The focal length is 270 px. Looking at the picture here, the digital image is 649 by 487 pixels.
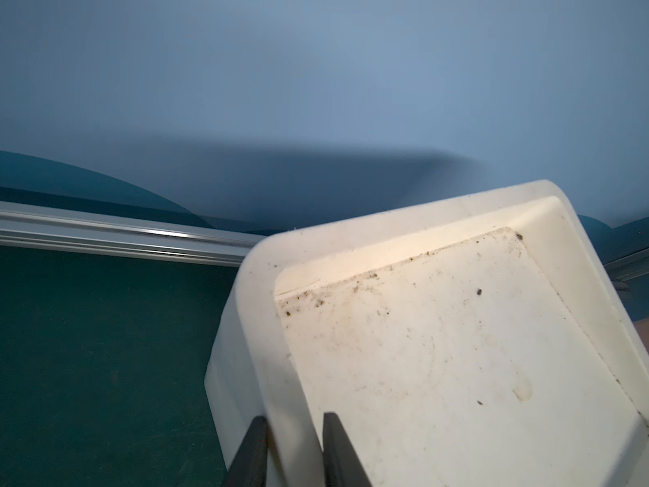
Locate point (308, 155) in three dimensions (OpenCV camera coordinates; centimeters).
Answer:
(-1.8, -8.2, 28.3)

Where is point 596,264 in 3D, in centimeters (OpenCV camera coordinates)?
(19.9, 1.5, 22.3)

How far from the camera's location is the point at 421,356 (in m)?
0.16

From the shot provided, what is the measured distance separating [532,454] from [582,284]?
0.12 meters

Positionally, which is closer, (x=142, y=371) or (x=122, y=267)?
(x=142, y=371)

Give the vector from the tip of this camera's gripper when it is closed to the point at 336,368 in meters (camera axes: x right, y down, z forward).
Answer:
(0.016, 0.001, 0.043)

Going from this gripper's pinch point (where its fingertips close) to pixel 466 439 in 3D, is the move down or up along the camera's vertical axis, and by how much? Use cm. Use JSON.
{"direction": "down", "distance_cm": 4.3}

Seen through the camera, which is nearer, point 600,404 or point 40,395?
point 600,404

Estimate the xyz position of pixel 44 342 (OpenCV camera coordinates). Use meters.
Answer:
(-0.303, 0.099, 0.257)

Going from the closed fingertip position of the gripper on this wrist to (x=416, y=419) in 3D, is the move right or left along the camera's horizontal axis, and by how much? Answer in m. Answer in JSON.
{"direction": "right", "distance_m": 0.057}

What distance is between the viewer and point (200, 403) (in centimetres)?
29.1

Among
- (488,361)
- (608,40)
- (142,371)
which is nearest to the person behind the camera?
(488,361)

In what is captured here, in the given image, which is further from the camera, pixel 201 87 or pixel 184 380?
pixel 184 380

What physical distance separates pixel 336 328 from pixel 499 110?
247 mm

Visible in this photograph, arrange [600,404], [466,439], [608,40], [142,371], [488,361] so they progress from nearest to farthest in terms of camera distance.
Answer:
[466,439], [488,361], [600,404], [608,40], [142,371]

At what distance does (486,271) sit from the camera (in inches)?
8.43

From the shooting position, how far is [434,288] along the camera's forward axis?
18.3 centimetres

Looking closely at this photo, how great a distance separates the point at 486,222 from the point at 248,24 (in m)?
0.20

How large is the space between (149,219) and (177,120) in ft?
0.46

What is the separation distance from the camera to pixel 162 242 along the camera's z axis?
0.29 m

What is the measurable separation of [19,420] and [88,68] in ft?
1.01

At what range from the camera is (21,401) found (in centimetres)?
22.9

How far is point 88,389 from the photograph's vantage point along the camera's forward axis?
255mm

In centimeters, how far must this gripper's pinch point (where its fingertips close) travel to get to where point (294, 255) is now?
5.5

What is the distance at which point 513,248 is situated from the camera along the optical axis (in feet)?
0.78

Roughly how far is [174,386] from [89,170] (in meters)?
0.23

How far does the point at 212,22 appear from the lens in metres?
0.18
